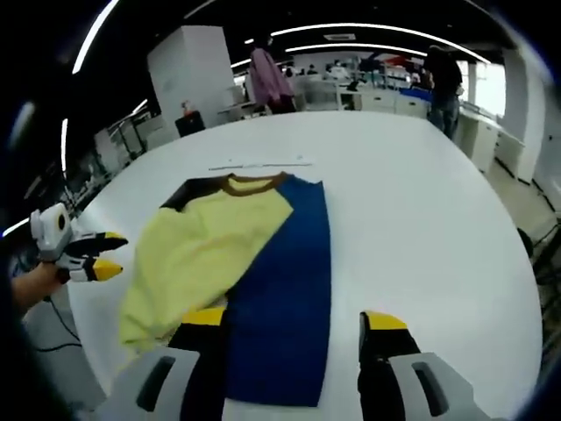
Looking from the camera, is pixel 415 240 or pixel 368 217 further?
pixel 368 217

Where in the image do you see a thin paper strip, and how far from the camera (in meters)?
[260,163], 0.411 meters

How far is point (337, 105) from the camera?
1.712m

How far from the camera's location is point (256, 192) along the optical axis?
0.315 meters

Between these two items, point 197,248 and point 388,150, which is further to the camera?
point 388,150

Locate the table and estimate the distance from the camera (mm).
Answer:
[421,220], 208 mm

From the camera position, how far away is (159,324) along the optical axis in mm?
140

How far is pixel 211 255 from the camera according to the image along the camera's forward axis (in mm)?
210

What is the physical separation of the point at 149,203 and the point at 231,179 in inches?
10.94

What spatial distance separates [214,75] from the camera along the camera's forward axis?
6.845ft

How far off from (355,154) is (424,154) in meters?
0.177

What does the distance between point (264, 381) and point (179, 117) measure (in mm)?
3248

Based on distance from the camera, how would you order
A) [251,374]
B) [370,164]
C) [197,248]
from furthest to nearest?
[370,164] > [197,248] > [251,374]

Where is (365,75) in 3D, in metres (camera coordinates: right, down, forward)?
(2.090, -4.204, 3.610)

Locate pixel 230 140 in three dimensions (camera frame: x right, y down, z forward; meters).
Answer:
(-0.223, -0.321, 0.622)

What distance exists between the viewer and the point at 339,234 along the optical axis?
8.81 inches

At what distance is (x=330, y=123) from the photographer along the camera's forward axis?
0.566 meters

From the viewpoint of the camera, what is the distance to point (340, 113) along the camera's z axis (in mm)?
669

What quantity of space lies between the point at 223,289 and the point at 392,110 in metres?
2.259
